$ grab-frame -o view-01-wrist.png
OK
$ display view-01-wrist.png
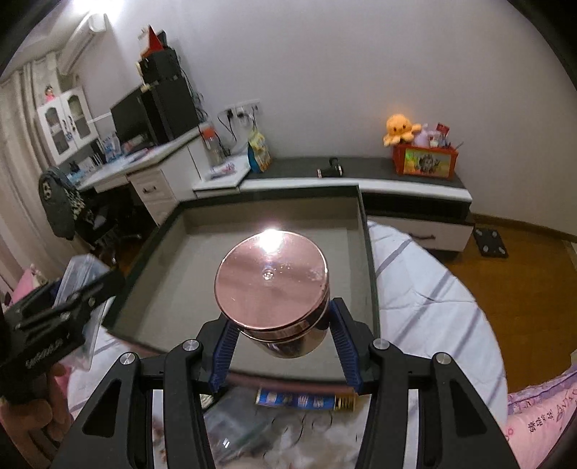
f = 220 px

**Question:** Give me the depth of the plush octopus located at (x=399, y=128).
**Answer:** Depth: 837 millimetres.

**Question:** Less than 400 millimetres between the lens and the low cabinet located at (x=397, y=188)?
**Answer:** nope

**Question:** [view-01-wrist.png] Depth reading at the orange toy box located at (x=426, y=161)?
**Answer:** 858 millimetres from the camera.

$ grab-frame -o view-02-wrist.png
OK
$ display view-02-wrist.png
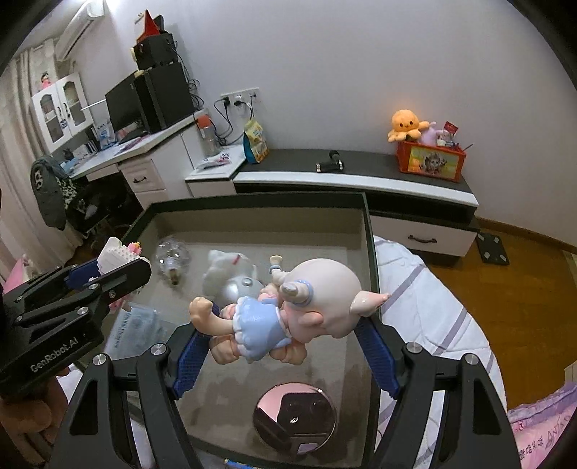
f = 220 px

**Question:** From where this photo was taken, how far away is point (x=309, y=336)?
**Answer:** Around 92 millimetres.

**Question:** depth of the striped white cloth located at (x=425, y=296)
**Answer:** Somewhere near 179 millimetres.

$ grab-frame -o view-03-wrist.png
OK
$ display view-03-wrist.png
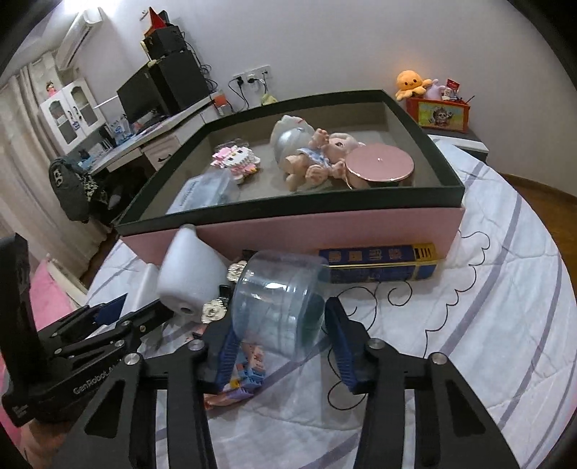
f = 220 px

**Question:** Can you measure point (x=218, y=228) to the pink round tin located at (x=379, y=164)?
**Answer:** That's roughly 108 millimetres.

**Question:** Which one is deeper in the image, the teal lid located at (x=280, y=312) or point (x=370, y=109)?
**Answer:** Farther: point (x=370, y=109)

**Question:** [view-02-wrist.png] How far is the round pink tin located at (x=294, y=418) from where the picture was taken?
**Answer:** Roughly 92 millimetres.

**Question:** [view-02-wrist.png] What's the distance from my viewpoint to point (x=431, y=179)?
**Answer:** Roughly 838 millimetres.

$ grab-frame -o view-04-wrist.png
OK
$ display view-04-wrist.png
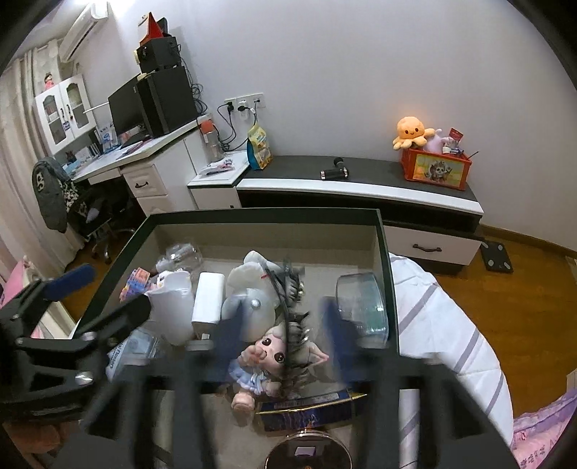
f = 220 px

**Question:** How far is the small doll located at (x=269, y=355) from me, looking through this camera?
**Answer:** Maybe 131 millimetres.

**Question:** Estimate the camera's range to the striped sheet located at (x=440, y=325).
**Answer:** 156 millimetres.

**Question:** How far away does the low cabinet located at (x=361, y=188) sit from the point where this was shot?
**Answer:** Roughly 876 millimetres from the viewpoint.

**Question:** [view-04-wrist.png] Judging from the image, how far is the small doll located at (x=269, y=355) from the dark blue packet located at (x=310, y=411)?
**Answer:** Straight line: 48 millimetres.

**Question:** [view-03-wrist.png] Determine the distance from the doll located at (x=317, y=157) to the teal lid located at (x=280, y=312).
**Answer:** It's about 136 millimetres.

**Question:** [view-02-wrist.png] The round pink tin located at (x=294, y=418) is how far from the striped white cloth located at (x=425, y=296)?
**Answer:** About 163 millimetres, straight-line.

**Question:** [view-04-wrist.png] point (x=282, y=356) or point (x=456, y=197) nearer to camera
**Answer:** I'd say point (x=282, y=356).

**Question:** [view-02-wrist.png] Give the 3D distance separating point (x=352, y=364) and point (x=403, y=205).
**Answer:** Approximately 899 millimetres.

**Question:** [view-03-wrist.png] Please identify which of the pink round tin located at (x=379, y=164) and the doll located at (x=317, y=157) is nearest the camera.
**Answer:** The pink round tin is closest.

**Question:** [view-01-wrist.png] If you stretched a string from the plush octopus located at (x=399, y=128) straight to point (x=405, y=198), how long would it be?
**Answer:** Somewhere around 342 millimetres.

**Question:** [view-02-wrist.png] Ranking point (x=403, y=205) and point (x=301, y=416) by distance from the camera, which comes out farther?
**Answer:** Point (x=403, y=205), I'd say.

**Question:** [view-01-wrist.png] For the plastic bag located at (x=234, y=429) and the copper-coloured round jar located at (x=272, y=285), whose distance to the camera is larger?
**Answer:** The plastic bag sits farther back.

